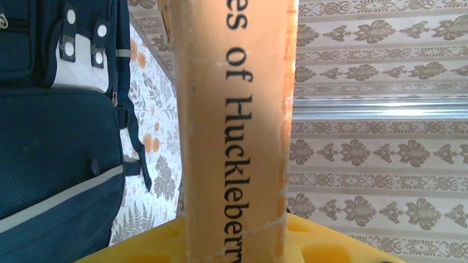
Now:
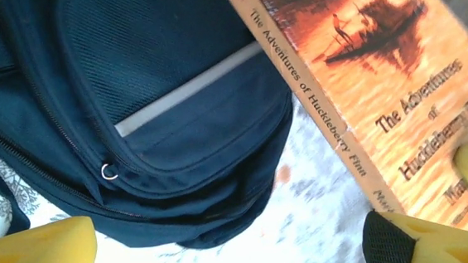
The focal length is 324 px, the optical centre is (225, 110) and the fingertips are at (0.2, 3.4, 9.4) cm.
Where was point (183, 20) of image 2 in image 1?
[31, 152]
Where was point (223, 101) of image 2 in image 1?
[45, 234]
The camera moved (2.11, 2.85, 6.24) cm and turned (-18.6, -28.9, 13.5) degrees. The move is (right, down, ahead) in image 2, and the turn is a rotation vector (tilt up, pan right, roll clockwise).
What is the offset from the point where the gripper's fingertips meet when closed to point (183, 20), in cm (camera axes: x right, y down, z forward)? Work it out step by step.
Same point in image 1: (31, 152)
Lens distortion: small
With the camera's turn undone = (31, 152) rotated by (18.6, 28.9, -13.5) degrees = (215, 66)
Shift in y = 66 - 20 = 46 px
Pixels from centre = 66 - 110 = -44 px
Depth = (focal length · move down - pixels from centre · move ahead) / shift = (324 · 2.85 - (-44) · 6.24) / 46 = (923.4 - (-274.56)) / 46 = 1197.96 / 46 = 26.0 cm
Right of the camera = (x - centre x) · depth / focal length = (183 - 225) · 26.0 / 324 = -3.4 cm
Down from the camera = (y - centre y) · depth / focal length = (20 - 110) · 26.0 / 324 = -7.2 cm
From the fingertips = (right, down, depth) - fingertips = (-3.4, -7.2, 26.0) - (0.2, 3.4, 9.4) = (-3.6, -10.6, 16.6) cm
Would the fingertips close on that exact spot? no
